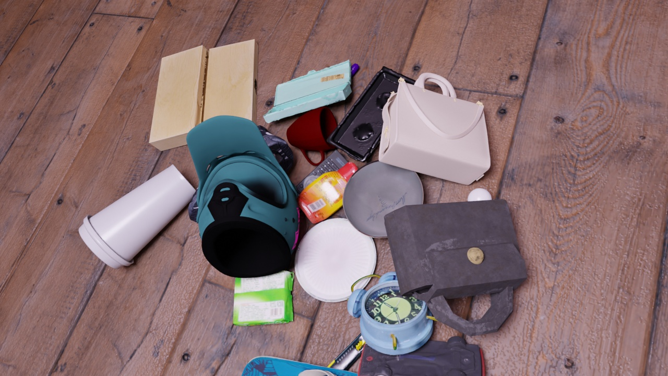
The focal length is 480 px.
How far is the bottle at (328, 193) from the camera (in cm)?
91.3
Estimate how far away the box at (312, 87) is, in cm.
102.1
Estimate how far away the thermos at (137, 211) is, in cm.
99.4
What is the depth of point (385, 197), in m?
0.84
